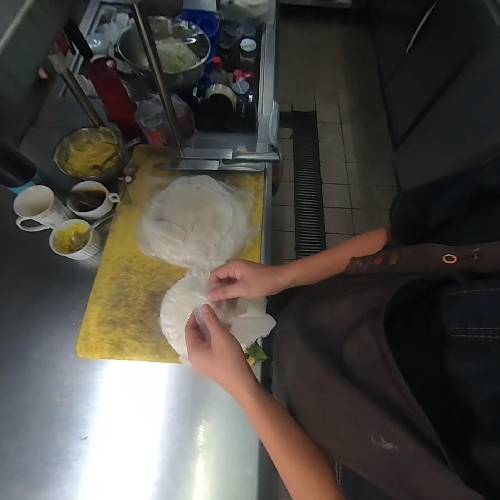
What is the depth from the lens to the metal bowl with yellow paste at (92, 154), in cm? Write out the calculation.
Edges: (53, 155), (122, 155)
Physical size across the view ≈ 19.5 cm
Size in the image = 122 - 53 = 69 px
Focal length ≈ 230 px
Distance = focal length * physical size / size in the image = 230 * 19.5 / 69 = 65.0 cm
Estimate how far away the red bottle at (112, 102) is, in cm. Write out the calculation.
Edges: (95, 58), (134, 137)
Physical size across the view ≈ 25.8 cm
Size in the image = sqrt((134 - 95)^2 + (137 - 58)^2) = 88 px
Distance = focal length * physical size / size in the image = 230 * 25.8 / 88 = 67.4 cm
